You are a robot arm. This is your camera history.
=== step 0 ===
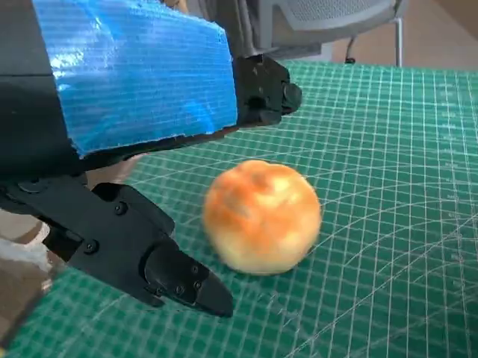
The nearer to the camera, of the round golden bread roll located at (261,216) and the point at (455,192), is the round golden bread roll located at (261,216).
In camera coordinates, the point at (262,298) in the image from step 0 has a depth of 183 millimeters.
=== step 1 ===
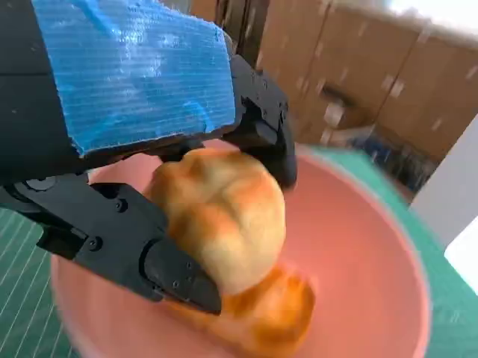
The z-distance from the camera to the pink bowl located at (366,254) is 203 millimeters.
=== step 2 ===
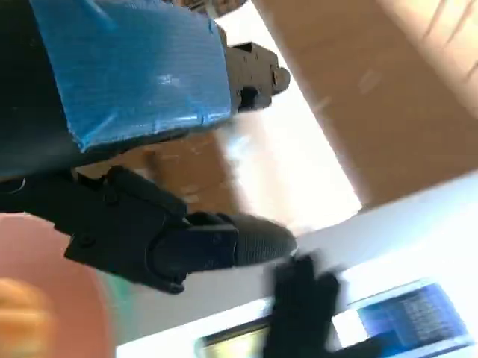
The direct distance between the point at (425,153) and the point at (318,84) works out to 864 millimeters.
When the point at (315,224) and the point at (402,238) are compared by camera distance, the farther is the point at (315,224).
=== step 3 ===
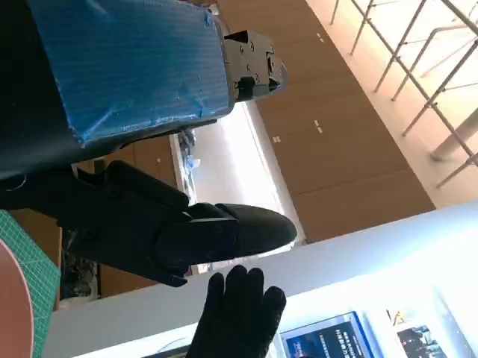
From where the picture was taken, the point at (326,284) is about 933 millimeters away.
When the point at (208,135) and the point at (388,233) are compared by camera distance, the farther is the point at (208,135).
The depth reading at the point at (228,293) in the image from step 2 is 933 millimeters.
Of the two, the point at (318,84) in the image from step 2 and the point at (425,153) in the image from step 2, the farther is the point at (318,84) in the image from step 2.
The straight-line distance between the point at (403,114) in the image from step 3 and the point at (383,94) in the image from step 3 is 287 millimeters.
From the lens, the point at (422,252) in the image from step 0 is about 186 millimeters away.
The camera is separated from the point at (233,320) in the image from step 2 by 989 millimeters.
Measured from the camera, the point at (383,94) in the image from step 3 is 2966 millimeters away.
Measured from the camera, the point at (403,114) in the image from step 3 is 2845 millimeters away.
